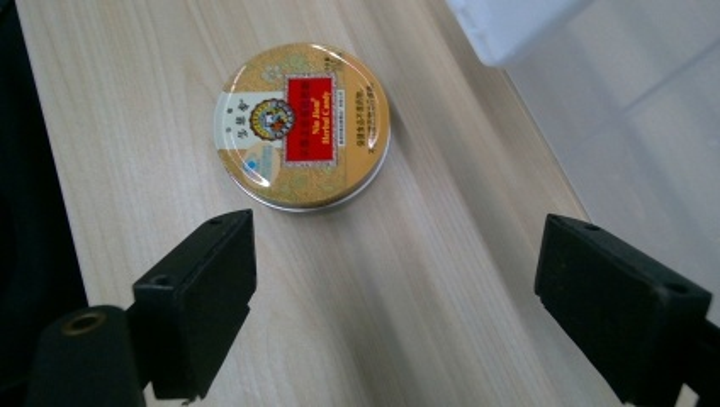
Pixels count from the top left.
How far away from the viewer does the round candy tin near (x=303, y=126) sit? Measure in centimeters. Reply in plain English.
It's 14.6 cm away.
distance camera the surface at (x=240, y=73)
Measure in centimeters. Reply in plain English.
It's about 15.2 cm away.
In this picture, how far from the camera is the surface at (x=634, y=377)? Measure in centimeters. Reply in plain English.
About 6.6 cm.
Tell me the distance from the viewpoint to the surface at (x=90, y=51). Measure in centimeters. Reply in plain English.
18.0 cm.
At what distance from the camera does the surface at (x=221, y=168) appear? Measure in centimeters. Reply in plain English.
About 16.5 cm from the camera.
Estimate how far from the lens the surface at (x=428, y=95) is. Measure in centimeters. Reply in plain English.
It's roughly 17.3 cm from the lens.
